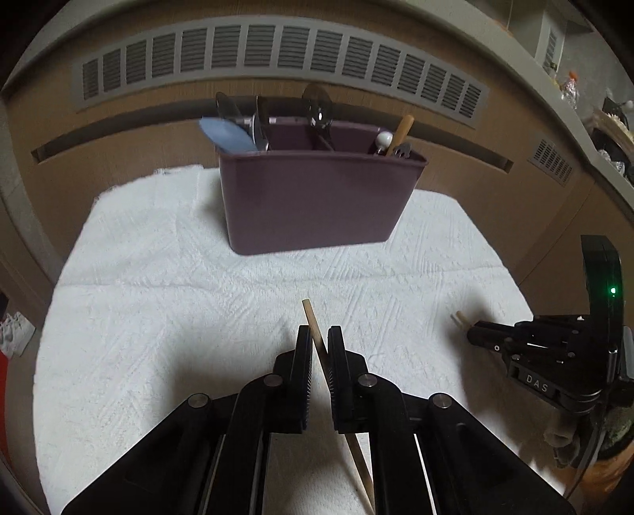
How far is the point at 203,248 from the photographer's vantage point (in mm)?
216

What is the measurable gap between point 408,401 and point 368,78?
315 mm

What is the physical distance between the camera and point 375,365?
17.3cm

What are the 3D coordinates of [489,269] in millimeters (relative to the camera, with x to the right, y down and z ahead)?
(238, 2, 277)

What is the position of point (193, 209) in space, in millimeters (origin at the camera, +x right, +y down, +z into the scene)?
(-143, -67, 249)

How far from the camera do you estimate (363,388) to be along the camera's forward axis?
69 mm

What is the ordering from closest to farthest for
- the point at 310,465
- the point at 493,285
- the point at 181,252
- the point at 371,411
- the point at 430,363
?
the point at 371,411
the point at 310,465
the point at 430,363
the point at 181,252
the point at 493,285

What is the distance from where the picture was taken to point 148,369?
5.32 inches

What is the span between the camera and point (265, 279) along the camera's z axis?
0.208 meters

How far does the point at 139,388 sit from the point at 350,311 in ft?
0.595

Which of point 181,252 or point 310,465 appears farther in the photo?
point 181,252

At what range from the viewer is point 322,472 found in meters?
0.116

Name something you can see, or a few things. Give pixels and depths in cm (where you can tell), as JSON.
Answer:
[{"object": "thin wooden chopstick", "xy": [317, 337]}, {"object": "wooden handle", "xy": [400, 133], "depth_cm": 21.5}, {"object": "pale blue scoop", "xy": [226, 135], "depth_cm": 15.0}, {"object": "plum plastic caddy", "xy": [321, 198], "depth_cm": 19.6}, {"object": "white woven towel", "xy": [159, 317], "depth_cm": 16.3}]

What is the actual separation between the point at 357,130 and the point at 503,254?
0.656 metres

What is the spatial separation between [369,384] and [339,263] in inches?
6.70

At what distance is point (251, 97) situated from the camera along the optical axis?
225 mm

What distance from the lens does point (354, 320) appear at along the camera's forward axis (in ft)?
0.645

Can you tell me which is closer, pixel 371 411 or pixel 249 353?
pixel 371 411
